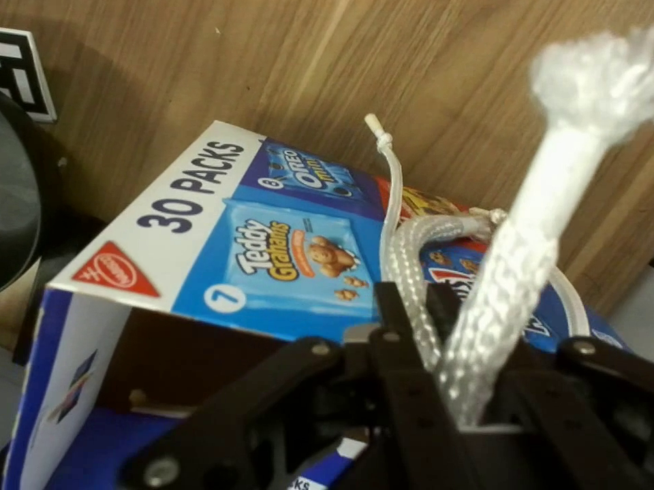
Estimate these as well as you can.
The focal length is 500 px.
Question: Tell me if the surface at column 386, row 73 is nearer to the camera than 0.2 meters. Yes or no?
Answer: No

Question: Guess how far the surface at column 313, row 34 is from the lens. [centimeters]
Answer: Approx. 37.0 centimeters

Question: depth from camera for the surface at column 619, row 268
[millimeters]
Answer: Approx. 418 millimeters

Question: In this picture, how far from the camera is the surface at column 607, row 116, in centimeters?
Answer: Approx. 11.3 centimeters

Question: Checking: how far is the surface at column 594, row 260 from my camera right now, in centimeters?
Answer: Approx. 41.6 centimeters

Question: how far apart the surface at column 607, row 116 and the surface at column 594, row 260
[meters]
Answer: Approx. 0.345 meters

